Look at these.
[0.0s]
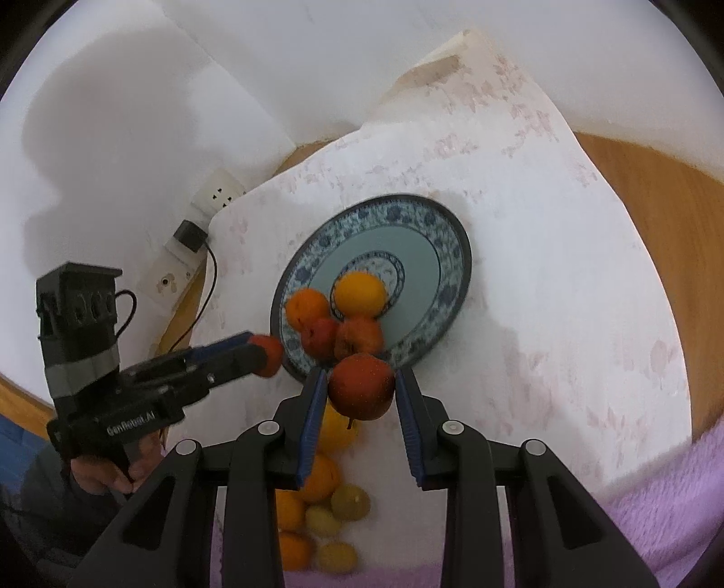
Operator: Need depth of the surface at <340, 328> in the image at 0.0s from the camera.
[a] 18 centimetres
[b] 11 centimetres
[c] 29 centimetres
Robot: a
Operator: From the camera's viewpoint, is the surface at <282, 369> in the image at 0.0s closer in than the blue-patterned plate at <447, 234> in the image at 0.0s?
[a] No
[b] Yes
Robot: a
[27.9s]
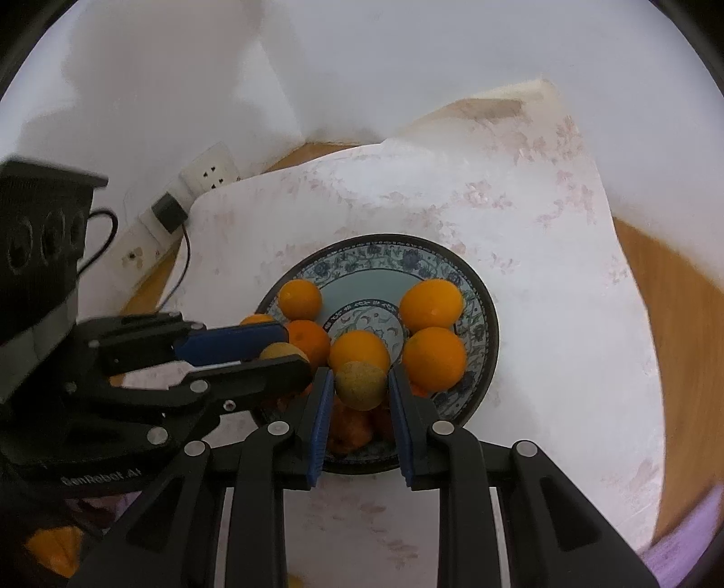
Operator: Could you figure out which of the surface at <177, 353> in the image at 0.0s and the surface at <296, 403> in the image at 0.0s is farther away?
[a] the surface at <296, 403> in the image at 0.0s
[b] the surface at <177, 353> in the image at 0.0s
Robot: b
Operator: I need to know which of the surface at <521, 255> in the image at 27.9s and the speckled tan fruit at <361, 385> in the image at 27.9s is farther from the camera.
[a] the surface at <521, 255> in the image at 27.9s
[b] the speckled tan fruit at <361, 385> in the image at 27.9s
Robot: a
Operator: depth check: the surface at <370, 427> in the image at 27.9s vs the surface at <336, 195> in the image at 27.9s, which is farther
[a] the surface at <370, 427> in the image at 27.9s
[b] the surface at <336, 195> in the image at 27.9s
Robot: b
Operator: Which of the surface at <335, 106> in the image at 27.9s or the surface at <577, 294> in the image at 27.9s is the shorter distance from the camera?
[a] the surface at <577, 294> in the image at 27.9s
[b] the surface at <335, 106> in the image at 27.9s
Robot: a
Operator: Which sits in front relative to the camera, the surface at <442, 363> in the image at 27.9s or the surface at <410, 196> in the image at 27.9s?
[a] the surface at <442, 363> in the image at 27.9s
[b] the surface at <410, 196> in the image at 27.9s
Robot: a
